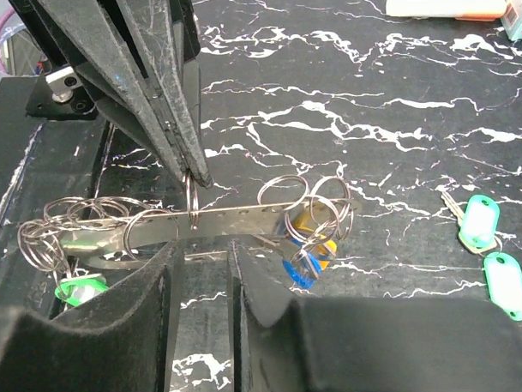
Operator: depth from camera for the point at column 181, row 341
Use millimeters. Format: JSON
Robot: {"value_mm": 241}
Operator: depth from camera for the point at column 230, row 10
Use millimeters. Format: JSON
Robot: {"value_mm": 432}
Operator: depth from camera for the point at column 225, row 385
Use millimeters. Format: JSON
Robot: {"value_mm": 229}
Operator: depth from camera for the point at column 330, row 122
Use millimeters. Format: JSON
Robot: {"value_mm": 348}
